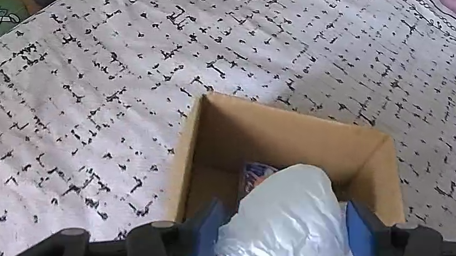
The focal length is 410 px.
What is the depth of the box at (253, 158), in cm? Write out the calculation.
Actual size ≈ 15.9 cm
Opposite edges: (174, 157), (396, 160)
Apparent size = √((396 − 174)² + (160 − 157)²) = 222 px
Distance from the camera = focal length × actual size / apparent size = 410 × 15.9 / 222 = 29.4 cm
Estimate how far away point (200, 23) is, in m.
0.45
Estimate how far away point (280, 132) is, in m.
0.31
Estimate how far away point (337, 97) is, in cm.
45.1
